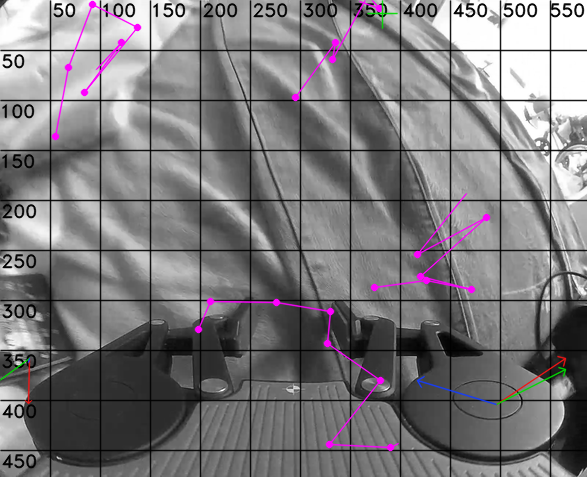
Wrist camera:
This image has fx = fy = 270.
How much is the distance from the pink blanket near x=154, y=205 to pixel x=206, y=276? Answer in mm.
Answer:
57 millimeters or so.
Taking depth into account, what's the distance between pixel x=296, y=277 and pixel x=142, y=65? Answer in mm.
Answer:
Approximately 226 millimeters.
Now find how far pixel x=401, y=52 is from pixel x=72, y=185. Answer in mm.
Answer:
approx 402 millimeters
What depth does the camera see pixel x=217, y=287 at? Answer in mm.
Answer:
Around 159 millimeters.
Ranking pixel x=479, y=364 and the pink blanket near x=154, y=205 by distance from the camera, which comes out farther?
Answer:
My answer is the pink blanket near x=154, y=205.
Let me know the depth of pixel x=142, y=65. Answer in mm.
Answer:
It's 182 millimeters away.
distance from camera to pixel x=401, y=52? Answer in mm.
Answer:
Looks like 289 millimeters.
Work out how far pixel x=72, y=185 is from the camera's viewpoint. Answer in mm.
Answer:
Depth: 146 millimeters.
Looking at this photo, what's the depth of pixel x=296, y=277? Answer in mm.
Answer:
It's 163 millimeters away.
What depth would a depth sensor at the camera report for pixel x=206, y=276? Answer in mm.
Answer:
Roughly 159 millimeters from the viewpoint.
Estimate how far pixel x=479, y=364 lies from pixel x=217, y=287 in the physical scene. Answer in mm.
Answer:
The distance is about 140 millimeters.
